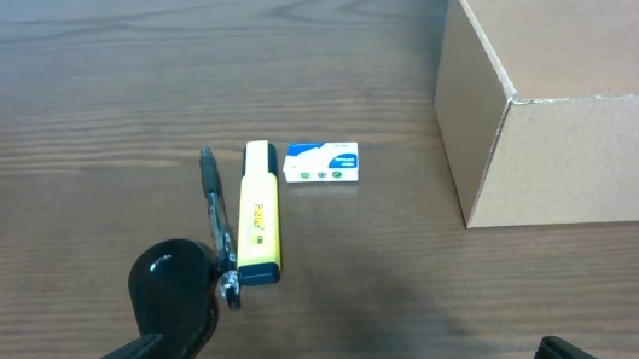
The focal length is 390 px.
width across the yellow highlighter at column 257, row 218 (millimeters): 25
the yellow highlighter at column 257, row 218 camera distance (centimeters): 25
